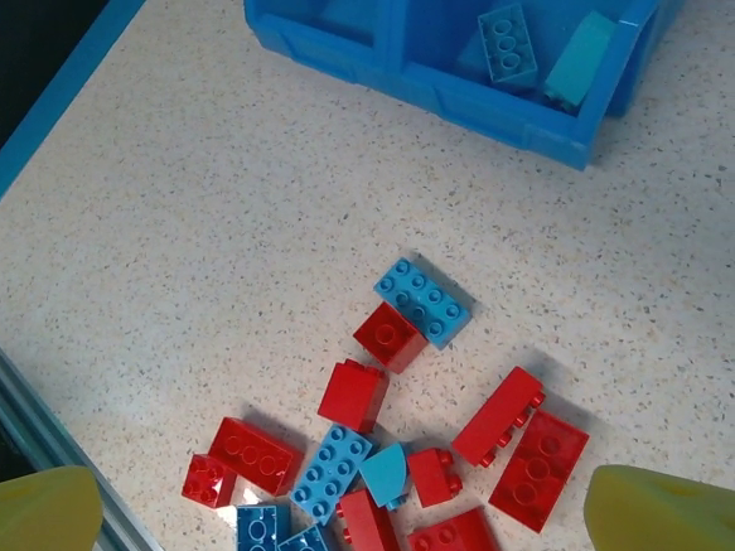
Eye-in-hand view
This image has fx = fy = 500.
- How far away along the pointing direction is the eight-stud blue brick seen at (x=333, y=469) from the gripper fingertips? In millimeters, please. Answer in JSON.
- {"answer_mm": 180}
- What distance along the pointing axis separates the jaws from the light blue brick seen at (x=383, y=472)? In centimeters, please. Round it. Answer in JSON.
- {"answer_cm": 16}
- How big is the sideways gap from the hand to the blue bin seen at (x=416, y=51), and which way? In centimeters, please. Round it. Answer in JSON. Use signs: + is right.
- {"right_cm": 6}
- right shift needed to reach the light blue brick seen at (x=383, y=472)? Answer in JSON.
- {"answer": true}
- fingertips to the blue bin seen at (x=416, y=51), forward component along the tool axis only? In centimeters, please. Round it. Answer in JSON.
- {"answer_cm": 33}
